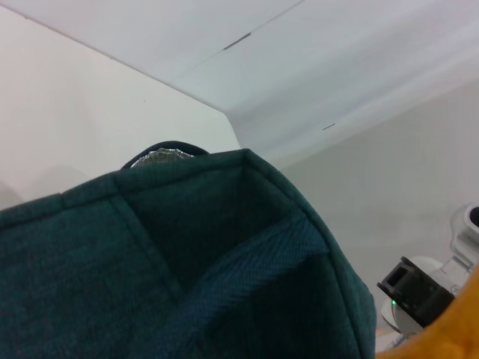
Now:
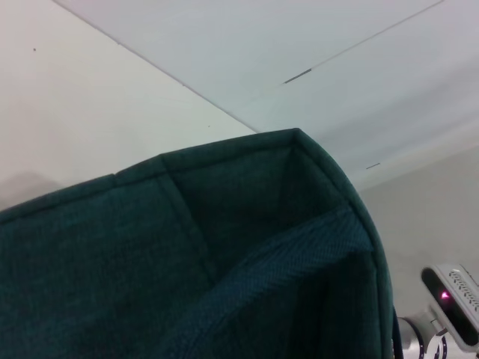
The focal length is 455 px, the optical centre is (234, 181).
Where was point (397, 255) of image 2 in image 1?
[357, 212]
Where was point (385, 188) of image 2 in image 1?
[342, 147]
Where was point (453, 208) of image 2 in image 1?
[409, 162]
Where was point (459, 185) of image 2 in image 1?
[414, 139]
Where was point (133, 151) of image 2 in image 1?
[50, 138]
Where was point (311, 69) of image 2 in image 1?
[251, 33]
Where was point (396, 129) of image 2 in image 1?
[347, 88]
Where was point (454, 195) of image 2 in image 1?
[410, 150]
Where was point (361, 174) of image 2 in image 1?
[318, 135]
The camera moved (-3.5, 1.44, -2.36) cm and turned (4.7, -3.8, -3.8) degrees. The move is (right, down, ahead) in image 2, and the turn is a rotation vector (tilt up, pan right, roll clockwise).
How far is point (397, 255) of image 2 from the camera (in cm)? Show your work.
Match in image 1: (357, 212)
Lens distortion: small
Corrected for the turn = (357, 212) rotated by (-4.7, 3.8, 3.8) degrees = (388, 260)
Disparity in x = 388 - 397 = -9 px, too small to triangulate
Depth: about 150.0 cm
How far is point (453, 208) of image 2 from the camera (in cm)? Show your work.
Match in image 1: (409, 162)
Lens distortion: small
Corrected for the turn = (409, 162) rotated by (-4.7, 3.8, 3.8) degrees = (444, 212)
Disparity in x = 444 - 453 = -9 px, too small to triangulate
Depth: about 144.8 cm
